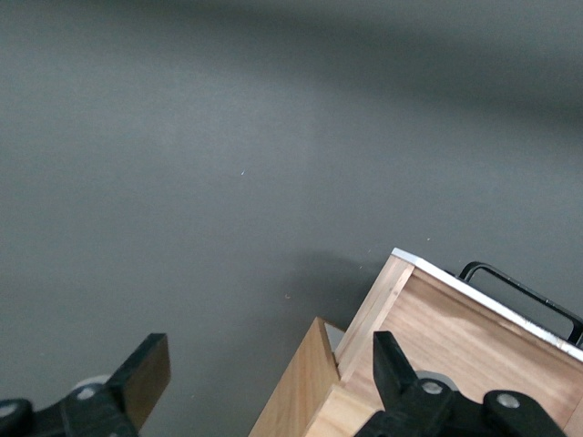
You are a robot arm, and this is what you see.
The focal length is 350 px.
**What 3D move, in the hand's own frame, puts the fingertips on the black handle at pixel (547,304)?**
30.2 cm to the right / 5.3 cm down / 23.5 cm forward

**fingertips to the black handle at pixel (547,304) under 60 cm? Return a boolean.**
true

